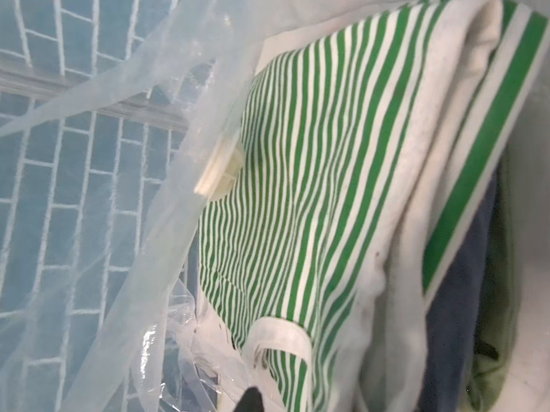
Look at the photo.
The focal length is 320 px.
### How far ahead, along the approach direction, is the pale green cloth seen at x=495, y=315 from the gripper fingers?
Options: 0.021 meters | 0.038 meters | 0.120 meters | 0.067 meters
0.038 meters

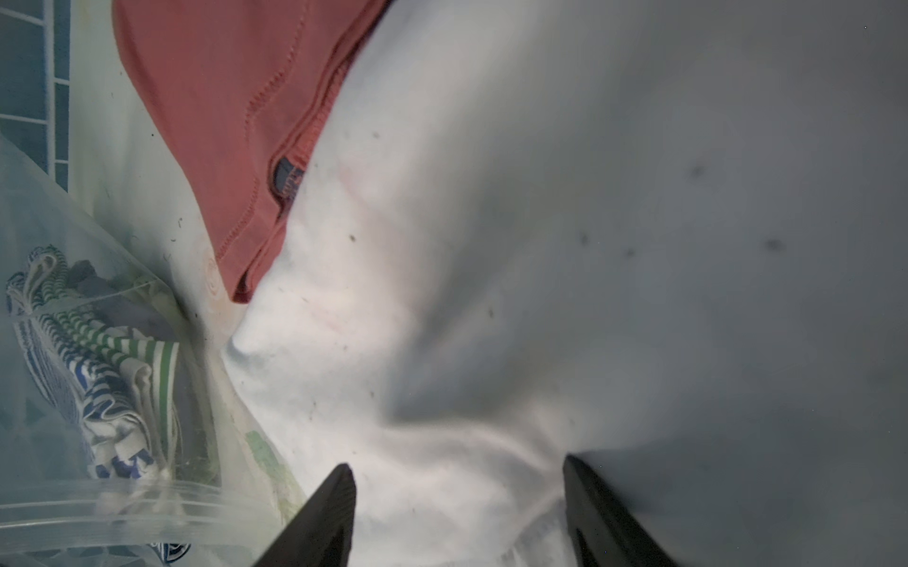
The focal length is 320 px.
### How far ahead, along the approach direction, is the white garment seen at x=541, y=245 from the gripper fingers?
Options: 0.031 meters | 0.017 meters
0.017 meters

